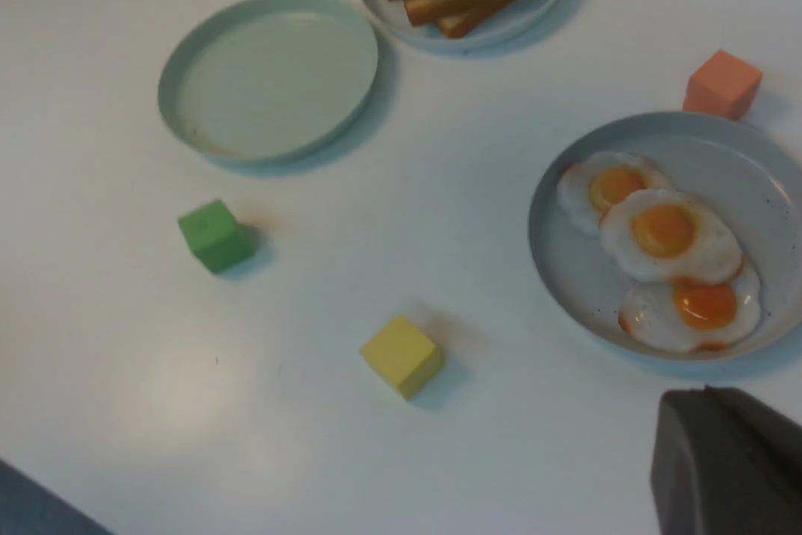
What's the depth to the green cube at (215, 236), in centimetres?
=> That's 47.5cm.
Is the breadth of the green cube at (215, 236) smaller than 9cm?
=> Yes
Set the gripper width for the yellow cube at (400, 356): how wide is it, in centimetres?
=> Approximately 4.5cm.
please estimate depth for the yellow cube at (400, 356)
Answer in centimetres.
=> Roughly 41.0cm.
